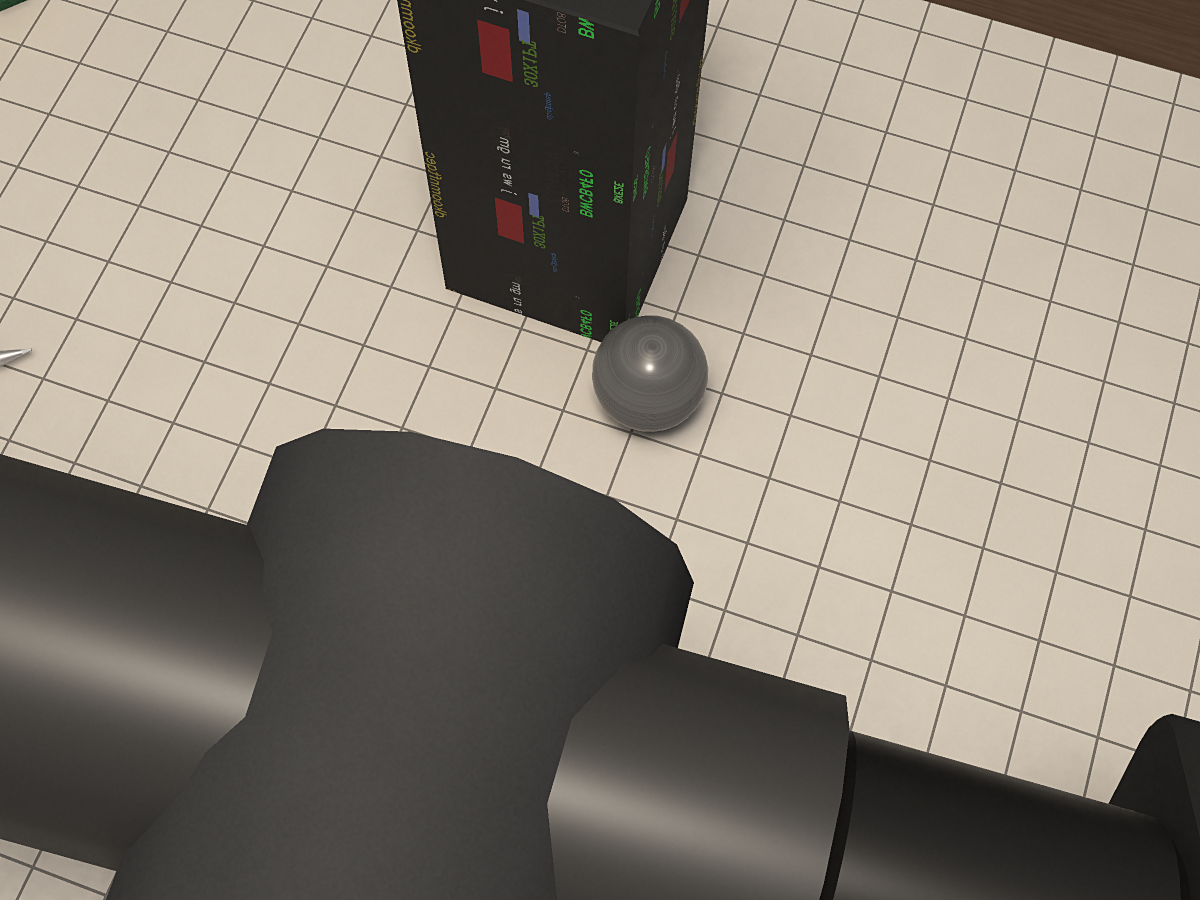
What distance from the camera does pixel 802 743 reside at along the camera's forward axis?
249 millimetres

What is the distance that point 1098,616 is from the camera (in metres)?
0.518

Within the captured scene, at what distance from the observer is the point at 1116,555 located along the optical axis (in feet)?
1.726

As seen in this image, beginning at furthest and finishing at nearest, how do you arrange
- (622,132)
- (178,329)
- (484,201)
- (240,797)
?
(178,329) → (484,201) → (622,132) → (240,797)

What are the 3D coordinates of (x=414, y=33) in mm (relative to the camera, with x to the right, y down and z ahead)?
(-51, -115, 429)

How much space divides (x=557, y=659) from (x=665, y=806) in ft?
0.093

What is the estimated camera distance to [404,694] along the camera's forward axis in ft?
0.772

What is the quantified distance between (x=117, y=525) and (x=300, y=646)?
0.039m

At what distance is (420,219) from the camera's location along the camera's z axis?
0.576 meters

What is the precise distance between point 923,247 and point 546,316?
0.143 metres

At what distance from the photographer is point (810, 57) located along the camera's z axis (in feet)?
1.992

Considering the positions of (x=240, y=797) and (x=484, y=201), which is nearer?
(x=240, y=797)

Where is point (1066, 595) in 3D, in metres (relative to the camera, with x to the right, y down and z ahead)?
(0.157, 0.049, 0.520)

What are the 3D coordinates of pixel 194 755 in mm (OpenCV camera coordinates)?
(-63, 47, 240)

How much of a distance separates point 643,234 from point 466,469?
27.1 centimetres

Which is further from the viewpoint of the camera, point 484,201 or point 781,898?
point 484,201

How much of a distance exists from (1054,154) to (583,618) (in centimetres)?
40.9

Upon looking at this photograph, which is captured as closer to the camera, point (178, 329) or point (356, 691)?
point (356, 691)

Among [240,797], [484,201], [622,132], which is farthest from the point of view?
[484,201]

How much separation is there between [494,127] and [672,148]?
7.4 centimetres

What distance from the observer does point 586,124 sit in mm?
437

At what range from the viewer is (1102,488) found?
21.10 inches

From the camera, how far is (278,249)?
57.1 centimetres
